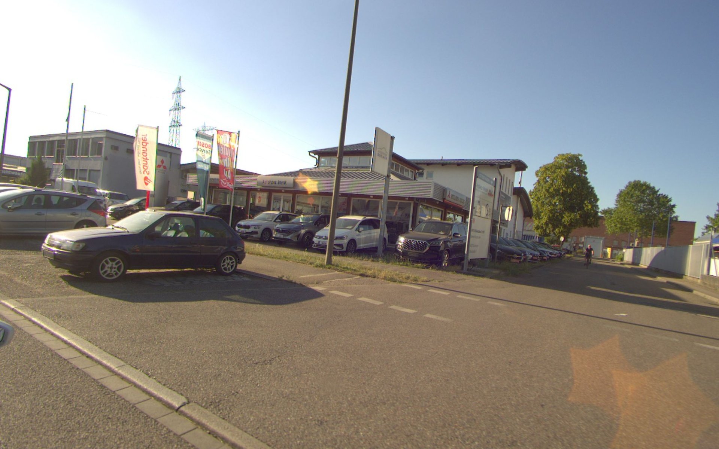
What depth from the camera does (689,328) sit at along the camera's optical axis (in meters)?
7.76

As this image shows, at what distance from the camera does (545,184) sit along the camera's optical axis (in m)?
56.9

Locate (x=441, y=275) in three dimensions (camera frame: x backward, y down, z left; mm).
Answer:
(-11941, 1266, -2607)

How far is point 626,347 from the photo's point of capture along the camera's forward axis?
5.88m

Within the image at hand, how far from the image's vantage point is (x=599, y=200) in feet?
182

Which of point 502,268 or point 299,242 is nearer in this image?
point 502,268

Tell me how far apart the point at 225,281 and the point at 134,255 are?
1851 millimetres

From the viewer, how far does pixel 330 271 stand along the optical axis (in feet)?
34.2

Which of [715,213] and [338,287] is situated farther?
[715,213]

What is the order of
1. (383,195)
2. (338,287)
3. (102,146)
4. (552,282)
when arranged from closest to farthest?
1. (338,287)
2. (552,282)
3. (383,195)
4. (102,146)

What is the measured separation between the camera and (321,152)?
28.4 meters

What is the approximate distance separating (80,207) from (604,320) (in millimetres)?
15225

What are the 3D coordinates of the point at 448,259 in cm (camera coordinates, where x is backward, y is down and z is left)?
(-1368, 91, -322)

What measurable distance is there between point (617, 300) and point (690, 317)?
2.01 meters

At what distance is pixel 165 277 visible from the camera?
777 centimetres

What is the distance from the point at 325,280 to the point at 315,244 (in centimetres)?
697

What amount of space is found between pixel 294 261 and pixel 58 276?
19.9 feet

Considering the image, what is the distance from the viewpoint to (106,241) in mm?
6486

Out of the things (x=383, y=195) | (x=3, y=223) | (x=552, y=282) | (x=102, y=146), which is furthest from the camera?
(x=102, y=146)

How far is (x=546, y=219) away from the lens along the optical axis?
181ft

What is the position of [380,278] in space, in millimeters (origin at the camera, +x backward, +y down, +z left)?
(-9948, 1154, -526)

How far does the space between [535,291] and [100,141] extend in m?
42.2

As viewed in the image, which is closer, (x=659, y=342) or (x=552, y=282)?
(x=659, y=342)
